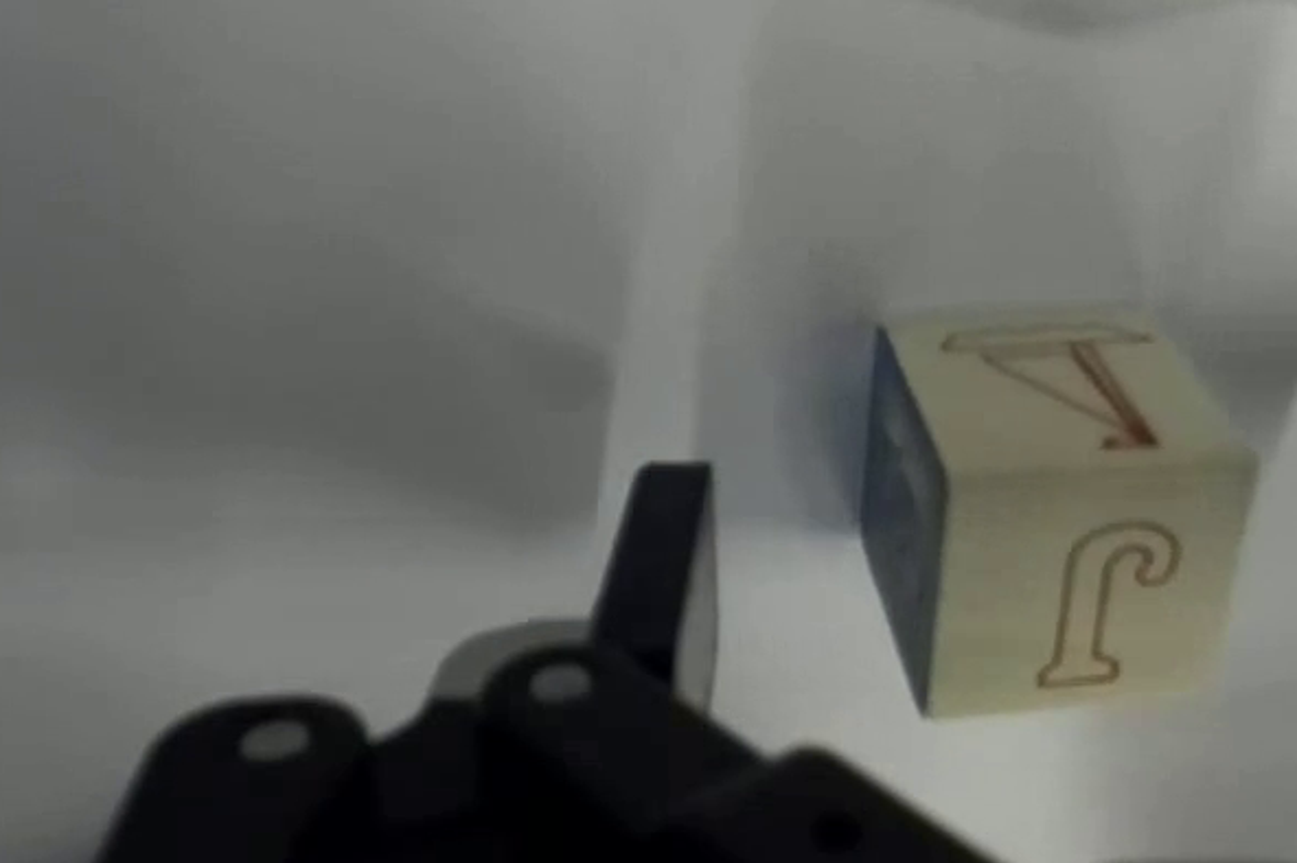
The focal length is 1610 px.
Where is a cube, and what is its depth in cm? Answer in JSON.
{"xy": [1063, 467], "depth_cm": 14.5}
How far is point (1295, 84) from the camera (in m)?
0.166
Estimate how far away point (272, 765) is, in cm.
10.4
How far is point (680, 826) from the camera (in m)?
0.092
